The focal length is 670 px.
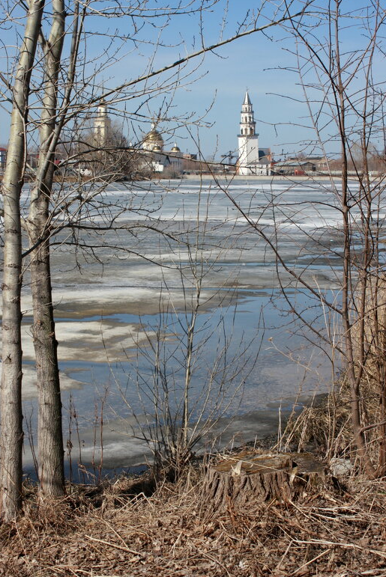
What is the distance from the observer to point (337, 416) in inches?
305

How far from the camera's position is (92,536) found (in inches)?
169

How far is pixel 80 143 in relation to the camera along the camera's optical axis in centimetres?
495

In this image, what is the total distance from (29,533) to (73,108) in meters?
2.89

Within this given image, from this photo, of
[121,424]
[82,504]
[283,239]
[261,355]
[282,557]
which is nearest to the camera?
[282,557]

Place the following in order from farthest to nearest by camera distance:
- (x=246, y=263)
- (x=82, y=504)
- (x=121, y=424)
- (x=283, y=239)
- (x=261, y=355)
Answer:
(x=283, y=239) > (x=246, y=263) > (x=261, y=355) > (x=121, y=424) > (x=82, y=504)

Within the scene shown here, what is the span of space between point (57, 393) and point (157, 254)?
1492 centimetres

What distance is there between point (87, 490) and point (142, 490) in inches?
18.8

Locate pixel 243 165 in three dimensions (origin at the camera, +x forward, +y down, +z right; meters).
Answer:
(4.73, -0.87, 0.36)

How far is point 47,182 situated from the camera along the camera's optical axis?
482 cm

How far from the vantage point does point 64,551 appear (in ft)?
13.4

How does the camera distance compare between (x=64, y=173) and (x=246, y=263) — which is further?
(x=246, y=263)

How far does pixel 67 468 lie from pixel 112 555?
102 inches

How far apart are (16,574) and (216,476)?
1.30 metres

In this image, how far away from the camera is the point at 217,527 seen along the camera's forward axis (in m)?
3.95

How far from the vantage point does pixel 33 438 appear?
23.0 feet

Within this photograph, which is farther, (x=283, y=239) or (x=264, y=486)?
(x=283, y=239)

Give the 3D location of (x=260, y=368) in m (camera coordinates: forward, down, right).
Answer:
(9.06, 1.09, 0.91)

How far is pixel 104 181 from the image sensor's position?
476 centimetres

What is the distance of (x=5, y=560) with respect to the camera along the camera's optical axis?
4.10 m

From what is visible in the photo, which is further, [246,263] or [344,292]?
[246,263]

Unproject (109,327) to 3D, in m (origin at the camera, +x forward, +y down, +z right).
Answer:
(10.79, 0.63, -1.34)

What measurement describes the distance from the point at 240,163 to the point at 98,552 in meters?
2.79
